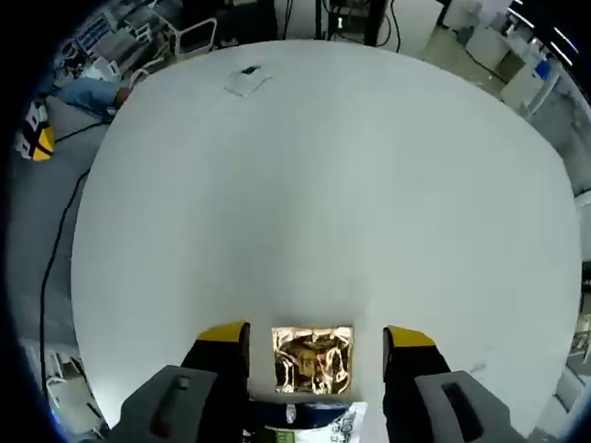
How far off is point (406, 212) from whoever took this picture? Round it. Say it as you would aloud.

fifteen centimetres

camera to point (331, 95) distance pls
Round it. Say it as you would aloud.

nineteen centimetres

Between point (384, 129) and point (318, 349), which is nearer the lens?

point (318, 349)

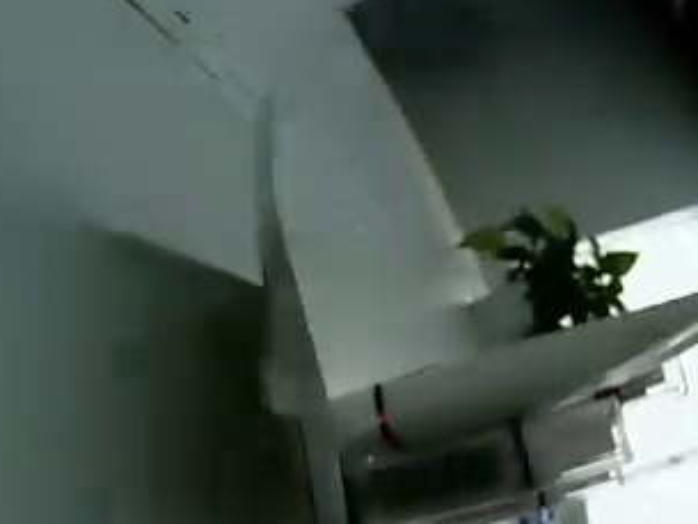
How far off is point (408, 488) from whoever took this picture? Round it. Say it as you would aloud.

sixteen centimetres

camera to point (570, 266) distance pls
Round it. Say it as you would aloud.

eighty-six centimetres

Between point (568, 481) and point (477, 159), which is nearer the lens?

point (568, 481)

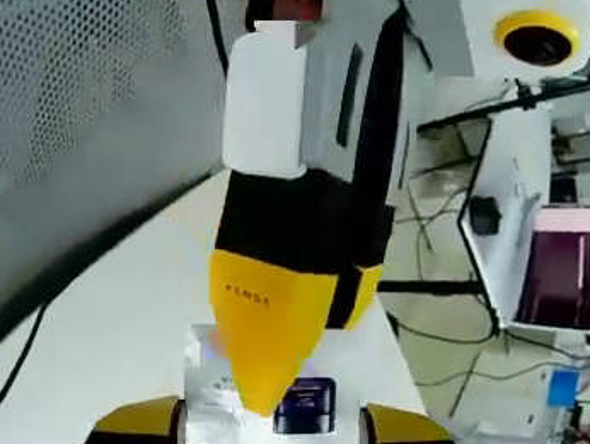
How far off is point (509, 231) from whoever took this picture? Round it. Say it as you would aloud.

sixty centimetres

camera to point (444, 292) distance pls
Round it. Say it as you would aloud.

eighty-two centimetres

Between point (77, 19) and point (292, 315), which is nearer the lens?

point (292, 315)

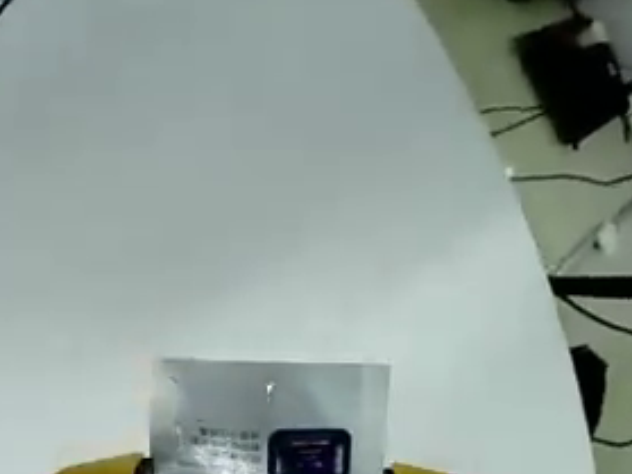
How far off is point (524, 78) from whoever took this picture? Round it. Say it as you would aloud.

one hundred twenty-eight centimetres

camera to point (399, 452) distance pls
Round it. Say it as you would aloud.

twenty-nine centimetres

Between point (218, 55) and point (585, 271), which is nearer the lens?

point (218, 55)

